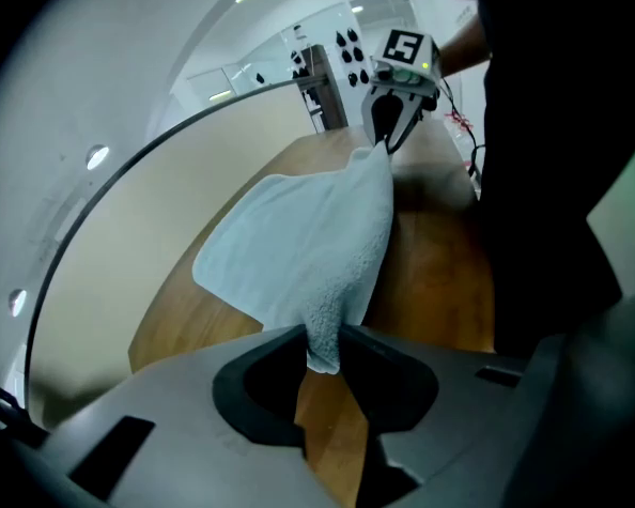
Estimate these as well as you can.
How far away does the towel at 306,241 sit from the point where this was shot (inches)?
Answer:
Approximately 7.8 inches.
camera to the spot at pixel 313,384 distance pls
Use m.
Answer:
Maybe 0.124 meters.
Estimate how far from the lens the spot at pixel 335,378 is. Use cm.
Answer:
12.2 centimeters from the camera.
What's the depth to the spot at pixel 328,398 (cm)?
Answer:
It's 11.3 centimeters away.
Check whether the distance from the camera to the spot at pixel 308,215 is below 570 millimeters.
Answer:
Yes
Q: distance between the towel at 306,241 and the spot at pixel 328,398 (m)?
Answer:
roughly 0.167 meters
